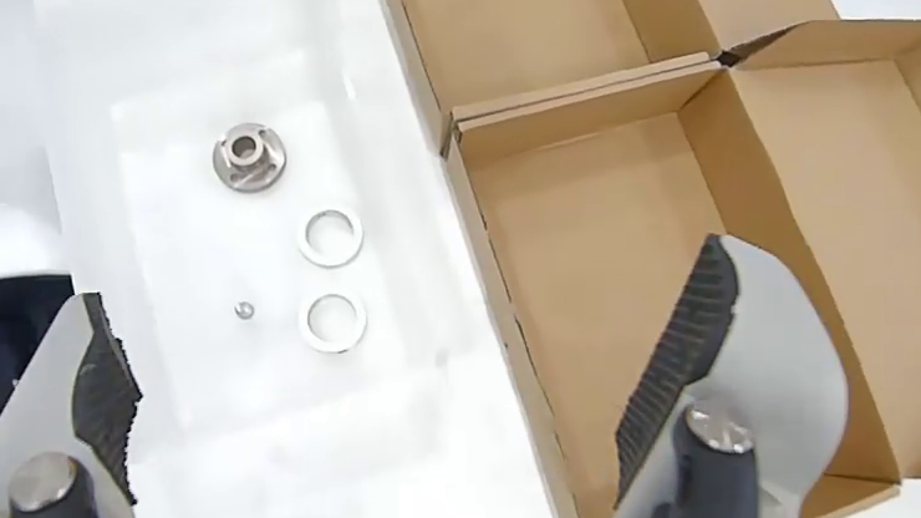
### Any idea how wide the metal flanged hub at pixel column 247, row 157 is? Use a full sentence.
The span of the metal flanged hub at pixel column 247, row 157 from edge to edge is 5.6 cm.

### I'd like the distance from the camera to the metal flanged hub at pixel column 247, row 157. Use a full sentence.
From the viewpoint of this photo, the metal flanged hub at pixel column 247, row 157 is 45.8 cm away.

